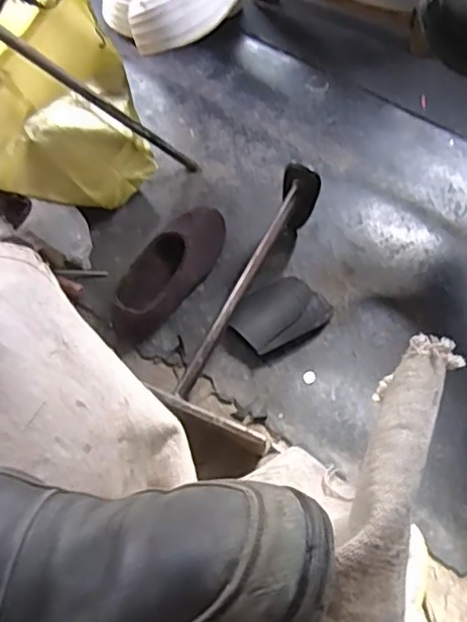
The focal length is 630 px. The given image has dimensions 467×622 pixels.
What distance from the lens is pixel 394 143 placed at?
38.21 inches

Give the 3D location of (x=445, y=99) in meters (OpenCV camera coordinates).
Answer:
(0.341, -0.342, 0.990)

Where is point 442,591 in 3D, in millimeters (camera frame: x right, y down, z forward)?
(231, 308, 704)

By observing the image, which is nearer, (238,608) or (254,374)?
(238,608)

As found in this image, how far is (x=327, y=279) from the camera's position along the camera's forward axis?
86.4 cm

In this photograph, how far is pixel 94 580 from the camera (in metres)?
0.236

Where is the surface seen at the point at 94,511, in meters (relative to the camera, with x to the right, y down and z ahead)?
(-0.057, 0.081, 0.261)

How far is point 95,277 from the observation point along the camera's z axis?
856 mm

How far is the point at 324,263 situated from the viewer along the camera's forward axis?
0.876 metres

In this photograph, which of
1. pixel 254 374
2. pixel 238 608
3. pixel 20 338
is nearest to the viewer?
pixel 238 608

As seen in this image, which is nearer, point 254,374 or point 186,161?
point 254,374

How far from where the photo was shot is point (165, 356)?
0.813 meters

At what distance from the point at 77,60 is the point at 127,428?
506 millimetres

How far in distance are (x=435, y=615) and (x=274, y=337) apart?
360 millimetres

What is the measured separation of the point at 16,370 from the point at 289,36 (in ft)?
2.910

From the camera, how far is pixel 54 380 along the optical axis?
16.71 inches

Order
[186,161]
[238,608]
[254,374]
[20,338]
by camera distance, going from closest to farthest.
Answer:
1. [238,608]
2. [20,338]
3. [254,374]
4. [186,161]

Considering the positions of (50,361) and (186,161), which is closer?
(50,361)

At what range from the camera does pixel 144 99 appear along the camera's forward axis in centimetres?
98.1

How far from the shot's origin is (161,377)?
806mm

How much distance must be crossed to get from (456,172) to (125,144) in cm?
49.8

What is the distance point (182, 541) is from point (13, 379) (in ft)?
0.701

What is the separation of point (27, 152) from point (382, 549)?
2.217 ft
